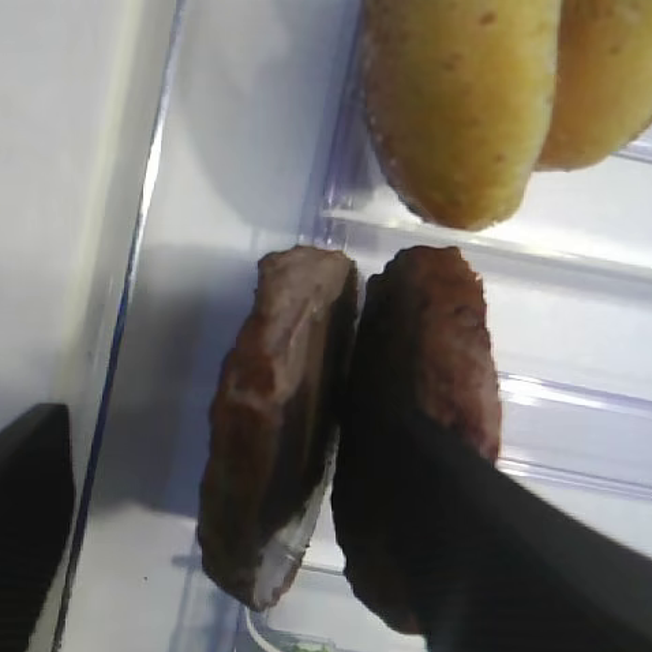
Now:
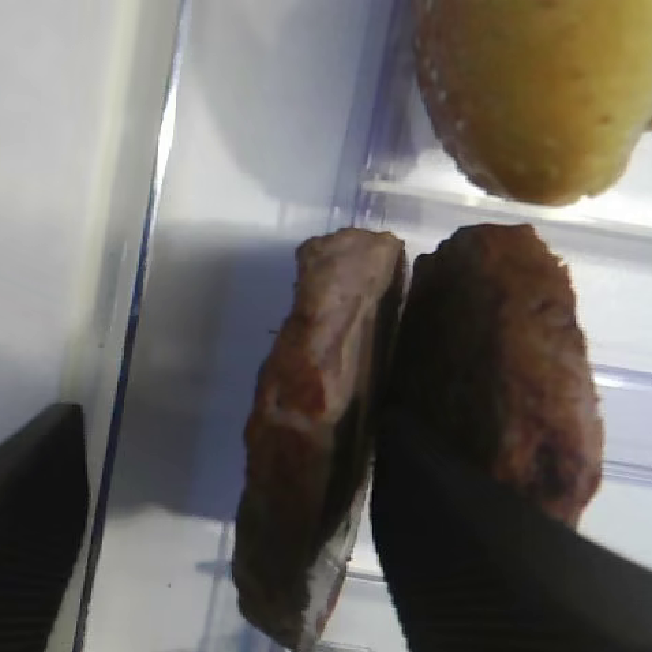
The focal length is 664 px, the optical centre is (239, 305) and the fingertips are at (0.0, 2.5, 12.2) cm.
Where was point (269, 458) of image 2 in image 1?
[228, 432]
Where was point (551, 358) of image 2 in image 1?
[461, 351]
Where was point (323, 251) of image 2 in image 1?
[279, 263]
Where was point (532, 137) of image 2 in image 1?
[447, 172]
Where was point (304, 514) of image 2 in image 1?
[257, 480]
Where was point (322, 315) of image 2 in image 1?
[275, 314]
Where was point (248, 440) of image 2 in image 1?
[212, 418]
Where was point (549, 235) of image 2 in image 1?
[473, 257]
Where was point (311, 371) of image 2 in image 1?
[264, 359]
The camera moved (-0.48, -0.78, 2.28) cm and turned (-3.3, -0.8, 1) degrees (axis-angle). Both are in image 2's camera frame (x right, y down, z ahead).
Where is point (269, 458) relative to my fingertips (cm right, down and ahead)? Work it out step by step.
Same point in image 1: (228, 432)
Lens distortion: small
With the camera's turn undone = (228, 432) rotated by (3.3, 0.8, -1) degrees = (239, 393)
Disparity in y = 393 - 458 = -65 px
Pixels from centre = 393 - 305 = 88 px
Depth = (focal length · move down - pixels from centre · move ahead) / disparity = (664 · (-0.78) - 88 · 2.28) / (-65) = (-517.92 - 200.64) / (-65) = -718.56 / (-65) = 11.1 cm
Right of the camera = (x - centre x) · depth / focal length = (269 - 239) · 11.1 / 664 = 0.5 cm
Down from the camera = (y - centre y) · depth / focal length = (458 - 305) · 11.1 / 664 = 2.6 cm
Offset = (right, down, depth) - fingertips = (0.5, 2.6, 11.1) - (0.0, 2.5, 12.2) = (0.5, 0.1, -1.1) cm
Between the fingers? yes
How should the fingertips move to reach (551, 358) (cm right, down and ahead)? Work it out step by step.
Same point in image 1: (461, 351)
Lens distortion: small
With the camera's turn undone = (461, 351) rotated by (3.3, 0.8, -1) degrees = (471, 309)
Disparity in x = 471 - 551 = -80 px
Pixels from centre = 471 - 239 = 232 px
Depth = (focal length · move right - pixels from centre · move ahead) / disparity = (664 · (-0.48) - 232 · 2.28) / (-80) = (-318.72 - 528.96) / (-80) = -847.68 / (-80) = 10.6 cm
Right of the camera = (x - centre x) · depth / focal length = (551 - 239) · 10.6 / 664 = 5.0 cm
Down from the camera = (y - centre y) · depth / focal length = (358 - 305) · 10.6 / 664 = 0.8 cm
Offset = (right, down, depth) - fingertips = (5.0, 0.8, 10.6) - (0.0, 2.5, 12.2) = (5.0, -1.7, -1.6) cm
Between the fingers? no
